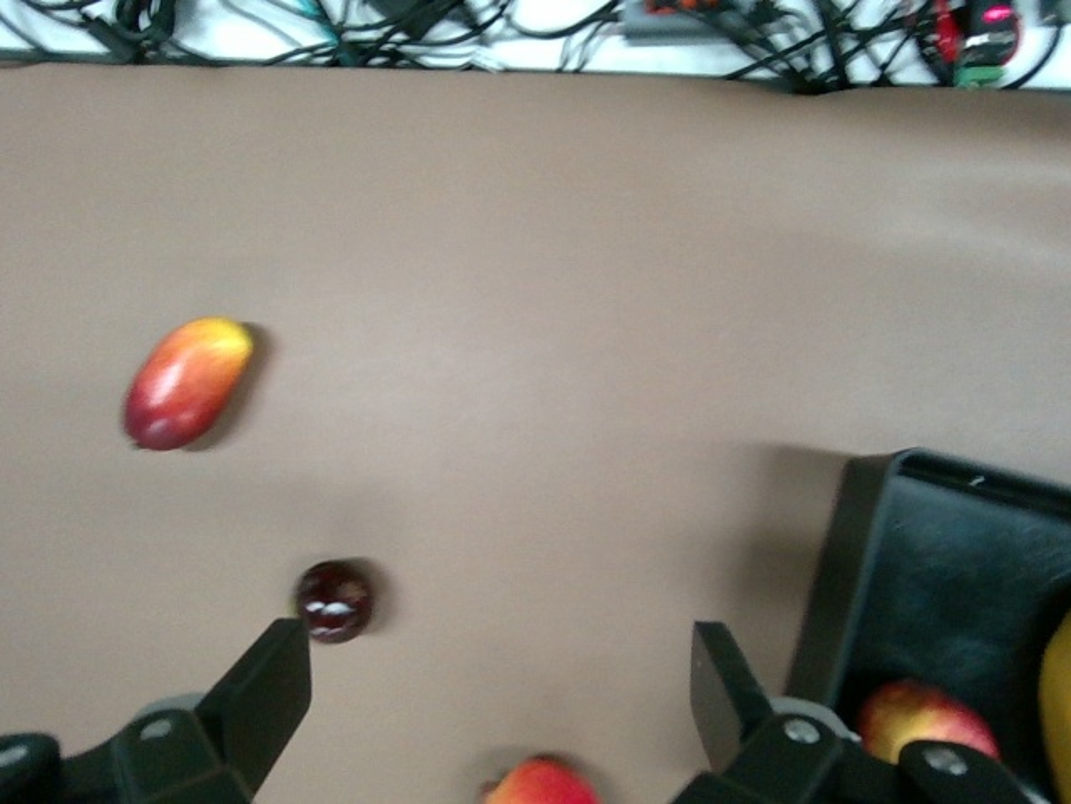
After a horizontal flip of the picture, would the apple sit further to the right or left than the small dark round fruit seen at 335,598?
A) left
B) right

A) left

Would pulling the apple to the left bring it closer to the centre of the photo?
A) yes
B) no

A) yes

Suppose a haze effect is added that grows stronger toward the top of the picture; which of the mango or the apple looks hazier?
A) the apple
B) the mango

B) the mango

